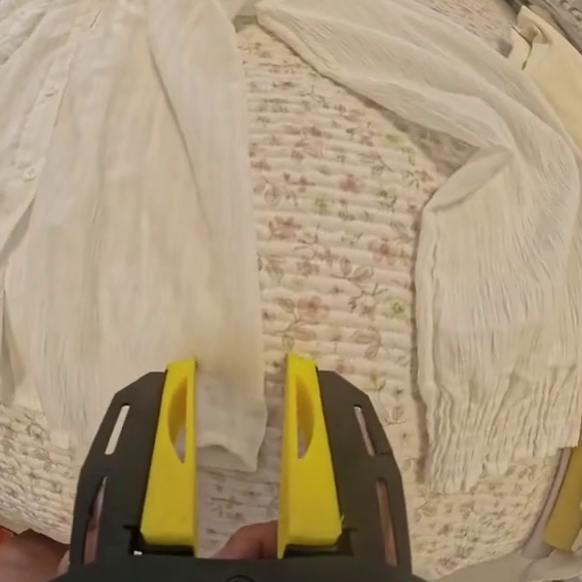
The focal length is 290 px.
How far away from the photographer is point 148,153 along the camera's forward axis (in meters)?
0.179

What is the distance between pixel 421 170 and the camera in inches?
7.49

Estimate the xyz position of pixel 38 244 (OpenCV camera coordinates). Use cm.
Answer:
(-18.0, -4.7, 16.2)

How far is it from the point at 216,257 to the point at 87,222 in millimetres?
100

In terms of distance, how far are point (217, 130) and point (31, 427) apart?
0.829 ft

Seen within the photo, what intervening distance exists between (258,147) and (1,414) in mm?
280

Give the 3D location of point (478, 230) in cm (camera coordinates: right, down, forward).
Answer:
(13.5, -5.0, 19.0)

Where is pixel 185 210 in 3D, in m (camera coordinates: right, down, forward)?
(-0.063, -0.052, 0.171)

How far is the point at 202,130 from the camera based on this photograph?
177 millimetres

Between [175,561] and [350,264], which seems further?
[350,264]

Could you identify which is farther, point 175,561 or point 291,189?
point 291,189

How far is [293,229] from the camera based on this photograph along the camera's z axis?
0.173m

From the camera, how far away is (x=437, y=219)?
18.8cm

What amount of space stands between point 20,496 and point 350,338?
318mm

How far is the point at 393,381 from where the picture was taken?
0.170 m

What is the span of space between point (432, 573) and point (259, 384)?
235 millimetres

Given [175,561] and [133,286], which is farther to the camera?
[133,286]

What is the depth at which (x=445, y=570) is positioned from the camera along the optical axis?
15.4cm

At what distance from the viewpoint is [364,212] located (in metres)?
0.178

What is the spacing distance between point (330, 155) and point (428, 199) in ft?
0.235

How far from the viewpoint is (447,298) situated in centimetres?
18.2
